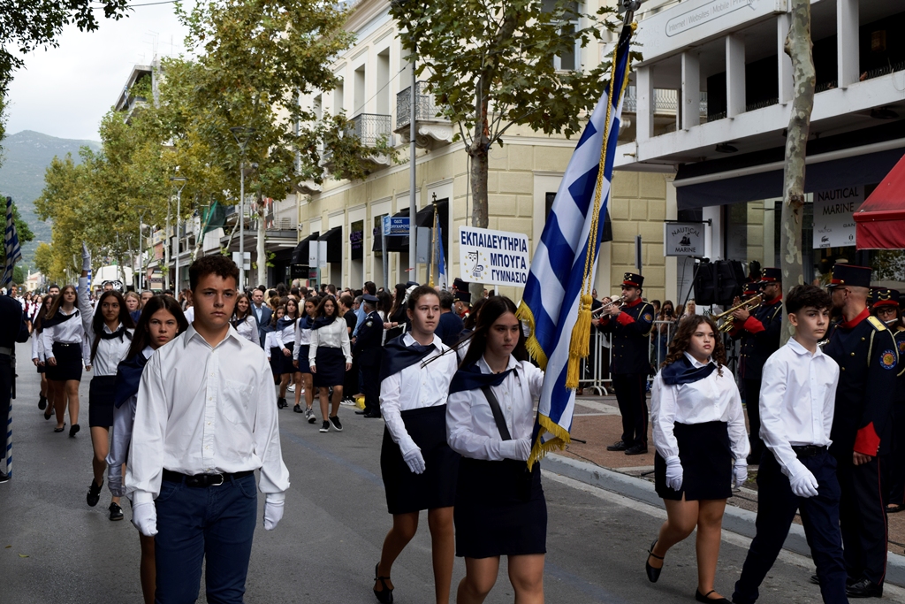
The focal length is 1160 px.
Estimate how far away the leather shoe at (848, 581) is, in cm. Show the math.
Edges: (810, 576), (857, 581)
Physical size across the line of sight ≈ 26.7 cm
Size in the image = sqrt((857 - 810)^2 + (581 - 576)^2) = 47 px
Depth = focal length * physical size / size in the image = 1160 * 26.7 / 47 = 659.0 cm
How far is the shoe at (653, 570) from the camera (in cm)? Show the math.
Edges: (657, 540), (649, 581)
Physical size across the line of sight ≈ 23.7 cm
Size in the image = sqrt((657 - 649)^2 + (581 - 540)^2) = 42 px
Depth = focal length * physical size / size in the image = 1160 * 23.7 / 42 = 654.6 cm
